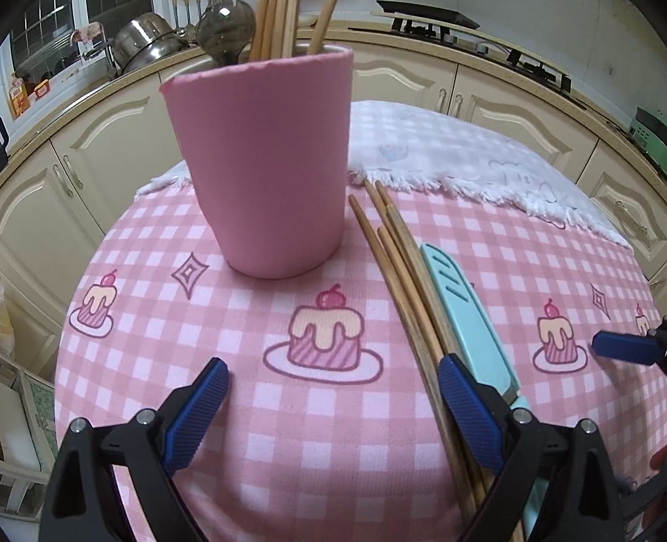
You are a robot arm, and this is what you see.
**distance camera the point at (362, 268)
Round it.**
15 centimetres

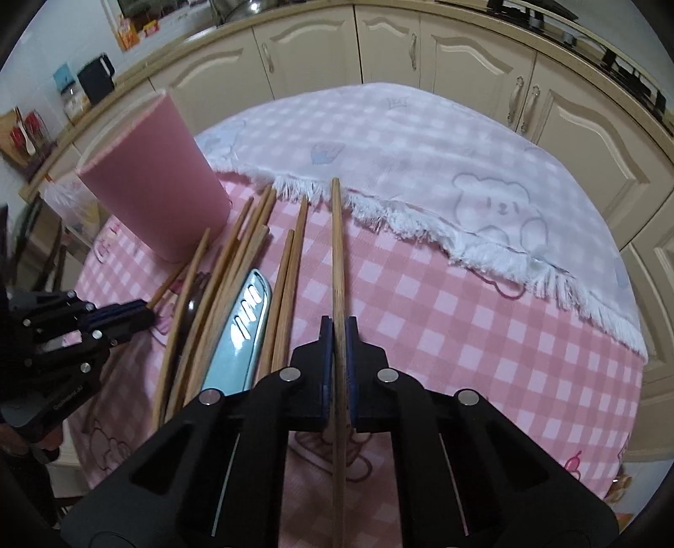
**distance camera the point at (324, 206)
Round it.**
18 centimetres

